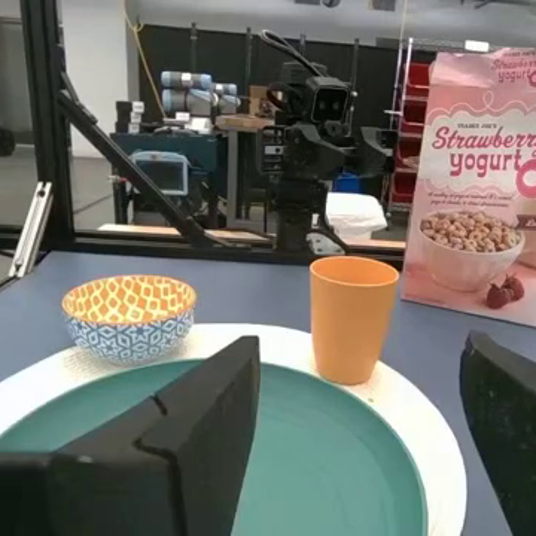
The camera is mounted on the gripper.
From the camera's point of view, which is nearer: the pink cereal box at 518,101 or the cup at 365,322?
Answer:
The cup.
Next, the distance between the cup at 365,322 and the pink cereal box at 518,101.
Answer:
33.9 centimetres.
